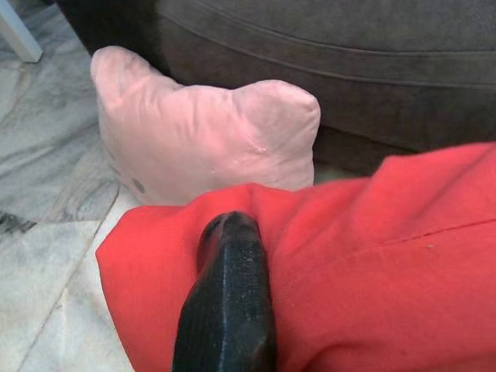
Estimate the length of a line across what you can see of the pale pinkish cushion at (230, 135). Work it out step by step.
True size ≈ 36.6 cm
Edges: (100, 121), (312, 144)
Size in pixels = √((312 - 100)² + (144 - 121)²) = 213 px
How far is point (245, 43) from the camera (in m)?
0.475
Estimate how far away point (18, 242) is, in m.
0.774
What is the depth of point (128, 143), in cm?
59.2
